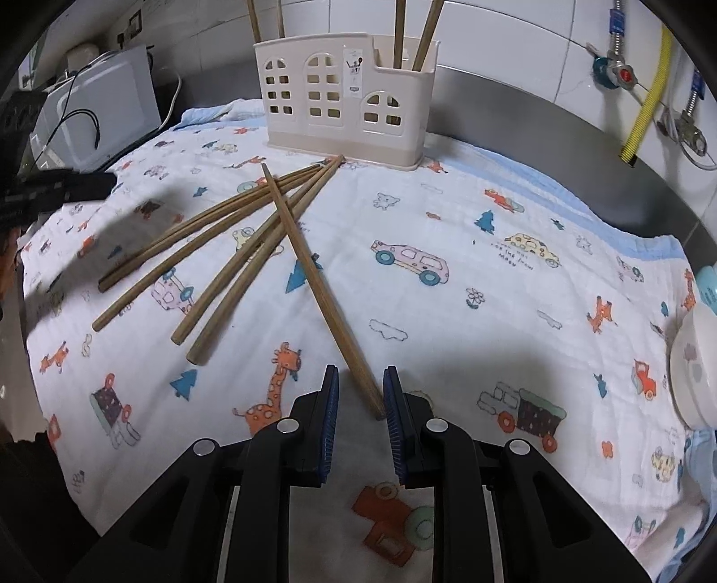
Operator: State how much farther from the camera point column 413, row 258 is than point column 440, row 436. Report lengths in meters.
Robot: 0.109
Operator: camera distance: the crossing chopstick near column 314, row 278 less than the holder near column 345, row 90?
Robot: yes
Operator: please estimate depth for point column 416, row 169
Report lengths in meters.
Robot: 0.261
